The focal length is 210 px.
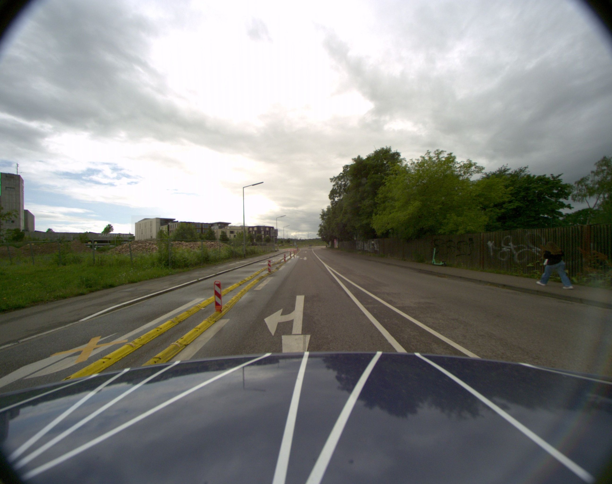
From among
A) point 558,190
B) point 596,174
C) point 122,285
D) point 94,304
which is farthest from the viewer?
point 596,174

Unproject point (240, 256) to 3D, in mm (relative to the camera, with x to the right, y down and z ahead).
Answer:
(-7634, 1317, 24595)

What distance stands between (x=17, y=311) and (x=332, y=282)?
30.4 ft

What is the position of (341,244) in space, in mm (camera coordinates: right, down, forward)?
(8125, 67, 51334)

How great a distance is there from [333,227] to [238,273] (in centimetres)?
2541

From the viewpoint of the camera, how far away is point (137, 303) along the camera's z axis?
6.44 metres

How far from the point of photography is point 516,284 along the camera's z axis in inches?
330

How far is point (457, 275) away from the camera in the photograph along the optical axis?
35.7 feet

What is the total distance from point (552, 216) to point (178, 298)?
64613mm

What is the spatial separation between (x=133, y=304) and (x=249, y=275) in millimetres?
6285

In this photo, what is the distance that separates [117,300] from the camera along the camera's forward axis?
6767 millimetres

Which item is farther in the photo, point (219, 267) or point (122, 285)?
point (219, 267)

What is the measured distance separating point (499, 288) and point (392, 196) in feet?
35.0

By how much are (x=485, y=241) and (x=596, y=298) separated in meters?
5.46

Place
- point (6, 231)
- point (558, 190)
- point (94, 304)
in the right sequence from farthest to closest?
point (558, 190) → point (6, 231) → point (94, 304)

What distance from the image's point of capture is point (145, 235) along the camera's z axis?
63.8m

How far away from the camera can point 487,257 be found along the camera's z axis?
11201 millimetres

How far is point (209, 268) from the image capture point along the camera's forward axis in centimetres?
1527

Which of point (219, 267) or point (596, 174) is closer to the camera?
point (219, 267)

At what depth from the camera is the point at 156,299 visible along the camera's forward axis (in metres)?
7.06

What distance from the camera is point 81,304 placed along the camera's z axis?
638cm

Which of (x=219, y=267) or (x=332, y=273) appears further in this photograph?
(x=219, y=267)

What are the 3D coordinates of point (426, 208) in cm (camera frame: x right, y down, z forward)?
(866, -258, 1564)
